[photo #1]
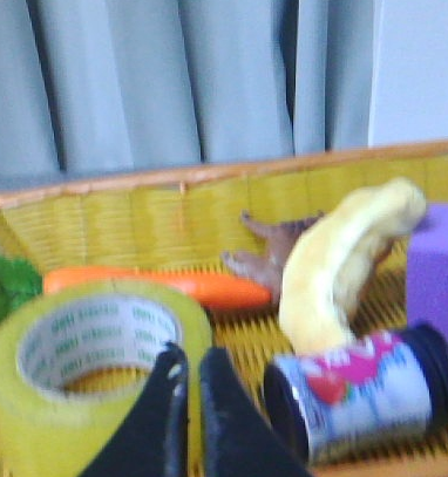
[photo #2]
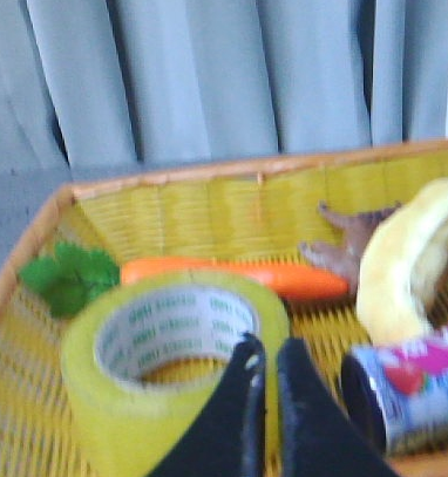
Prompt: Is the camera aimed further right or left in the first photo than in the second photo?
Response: Right

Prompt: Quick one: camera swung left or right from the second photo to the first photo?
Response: Right

